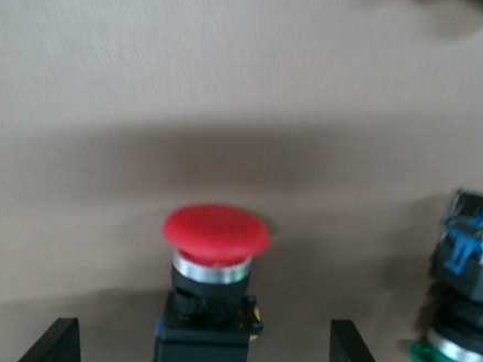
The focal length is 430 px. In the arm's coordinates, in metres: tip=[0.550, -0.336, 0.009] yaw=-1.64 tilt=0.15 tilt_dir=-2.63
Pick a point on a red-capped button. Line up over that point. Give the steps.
Red-capped button: at (212, 312)
Going straight down, the gripper lands at: (206, 329)
Error right in the image ≈ 0.002 m
Error up in the image ≈ 0.014 m
Image right, in the arm's axes = (cos(yaw), sin(yaw)) = (cos(-1.64), sin(-1.64)) = (-0.069, -0.998)
Image up, in the arm's axes = (-sin(yaw), cos(yaw)) = (0.998, -0.069)
Move = error right × image right + error up × image up = 0.002 × (-0.069, -0.998) + 0.014 × (0.998, -0.069) = (0.014, -0.003) m
Goal = tip + move = (0.550, -0.336) + (0.014, -0.003) = (0.564, -0.339) m
Distance to move = √(0.014² + (-0.003)²) = 0.014 m
Lined up before the move (within 0.02 m)? 0.014 < 0.02, so yes
